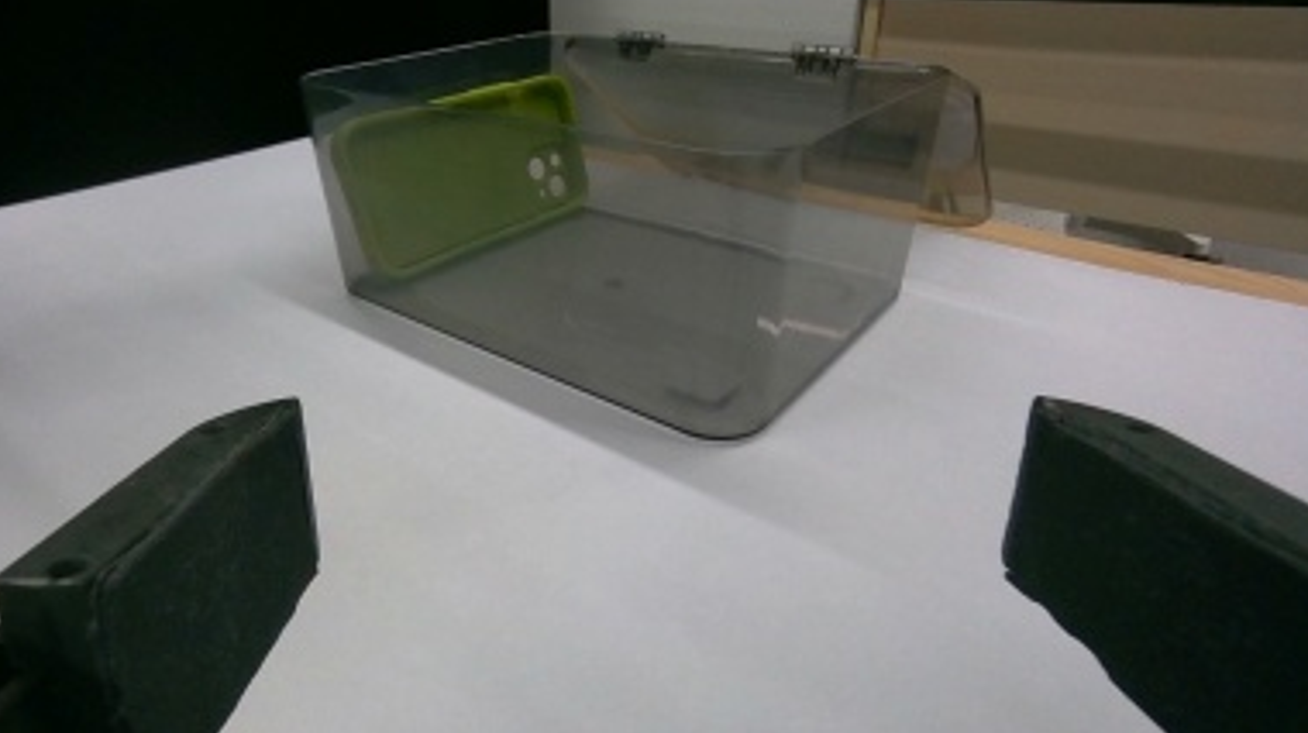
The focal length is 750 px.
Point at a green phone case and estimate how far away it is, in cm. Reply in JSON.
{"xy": [459, 166], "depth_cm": 27.1}
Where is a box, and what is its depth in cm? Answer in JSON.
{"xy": [635, 201], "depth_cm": 22.8}
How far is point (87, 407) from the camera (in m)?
0.28
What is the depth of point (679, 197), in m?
0.22
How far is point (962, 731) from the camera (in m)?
0.17
